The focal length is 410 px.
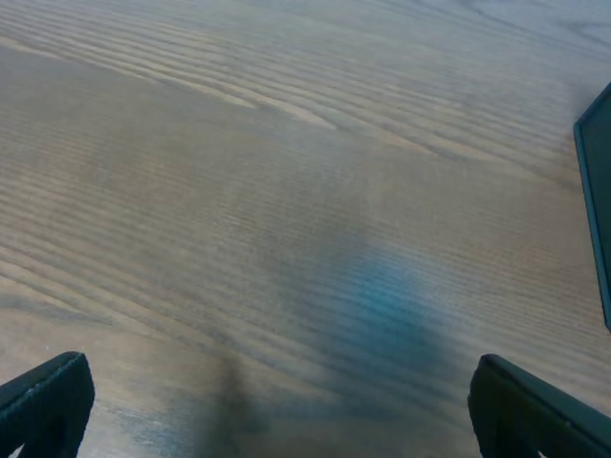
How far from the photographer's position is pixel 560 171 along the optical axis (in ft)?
1.002

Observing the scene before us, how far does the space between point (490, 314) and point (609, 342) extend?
0.064 meters

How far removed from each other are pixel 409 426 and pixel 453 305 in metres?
0.070

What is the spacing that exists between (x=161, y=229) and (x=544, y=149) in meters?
0.280

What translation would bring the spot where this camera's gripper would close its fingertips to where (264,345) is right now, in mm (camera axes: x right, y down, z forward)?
(-13, 23, 107)

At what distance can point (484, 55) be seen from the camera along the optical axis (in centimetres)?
38.6

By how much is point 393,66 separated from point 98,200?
260 mm

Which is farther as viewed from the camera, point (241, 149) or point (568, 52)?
point (568, 52)

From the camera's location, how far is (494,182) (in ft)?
0.949

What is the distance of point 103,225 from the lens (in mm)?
227

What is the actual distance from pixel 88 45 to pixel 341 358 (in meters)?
0.309

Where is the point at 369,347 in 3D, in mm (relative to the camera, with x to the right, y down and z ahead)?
(32, 59, 208)

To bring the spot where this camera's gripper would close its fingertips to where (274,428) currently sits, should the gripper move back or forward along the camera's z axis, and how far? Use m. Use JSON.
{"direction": "forward", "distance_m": 0.086}

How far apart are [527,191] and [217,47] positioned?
0.262 metres

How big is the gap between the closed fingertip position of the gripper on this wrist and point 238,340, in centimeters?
11.1

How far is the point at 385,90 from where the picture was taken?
1.098 ft

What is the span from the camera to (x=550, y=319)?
23.3 cm

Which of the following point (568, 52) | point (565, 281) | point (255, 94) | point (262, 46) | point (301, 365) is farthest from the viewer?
point (568, 52)

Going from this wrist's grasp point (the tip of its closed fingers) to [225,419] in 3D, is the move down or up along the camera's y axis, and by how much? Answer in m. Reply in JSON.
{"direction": "down", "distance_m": 0.050}

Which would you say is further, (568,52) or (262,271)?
(568,52)

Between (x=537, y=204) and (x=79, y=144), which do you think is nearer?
(x=79, y=144)

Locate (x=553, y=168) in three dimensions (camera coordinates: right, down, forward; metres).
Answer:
(0.176, -0.043, 0.306)

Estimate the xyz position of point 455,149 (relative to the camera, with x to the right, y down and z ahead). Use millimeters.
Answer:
(107, -57, 304)

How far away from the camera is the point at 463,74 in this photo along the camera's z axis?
1.189 ft

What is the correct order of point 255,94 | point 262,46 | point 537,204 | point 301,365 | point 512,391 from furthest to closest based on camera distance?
point 262,46 → point 255,94 → point 537,204 → point 301,365 → point 512,391

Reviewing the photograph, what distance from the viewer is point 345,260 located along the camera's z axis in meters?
0.237

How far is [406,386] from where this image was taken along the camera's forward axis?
200 mm
